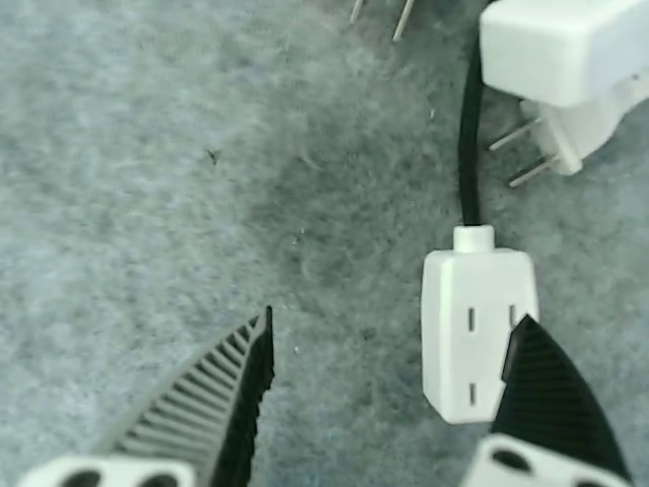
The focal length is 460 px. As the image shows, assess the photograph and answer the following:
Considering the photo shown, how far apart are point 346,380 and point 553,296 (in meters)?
0.061

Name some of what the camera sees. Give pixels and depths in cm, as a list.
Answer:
- loose two-prong plug [580,128]: 10.7 cm
- grey tabletop [153,153]: 10.7 cm
- white outlet socket [474,325]: 10.9 cm

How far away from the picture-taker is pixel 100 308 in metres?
0.116

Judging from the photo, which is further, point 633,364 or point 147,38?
point 633,364

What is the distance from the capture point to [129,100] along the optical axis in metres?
0.104

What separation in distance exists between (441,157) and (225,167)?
0.172ft

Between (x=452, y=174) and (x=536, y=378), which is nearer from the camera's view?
(x=536, y=378)

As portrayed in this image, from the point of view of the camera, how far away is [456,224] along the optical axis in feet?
0.387

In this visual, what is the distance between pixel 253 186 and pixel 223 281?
0.026 meters

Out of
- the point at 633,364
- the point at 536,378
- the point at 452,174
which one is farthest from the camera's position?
the point at 633,364

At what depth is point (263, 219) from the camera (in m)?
0.114

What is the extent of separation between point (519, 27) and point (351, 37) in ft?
0.117

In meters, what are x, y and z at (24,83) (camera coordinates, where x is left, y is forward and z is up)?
(0.064, 0.101, 0.034)

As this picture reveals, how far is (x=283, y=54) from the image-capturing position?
0.339 ft

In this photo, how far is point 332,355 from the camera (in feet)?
0.410

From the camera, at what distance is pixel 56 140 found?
0.345 ft

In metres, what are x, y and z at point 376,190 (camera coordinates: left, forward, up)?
(-0.015, 0.114, 0.012)

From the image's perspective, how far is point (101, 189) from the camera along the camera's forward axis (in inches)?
4.28
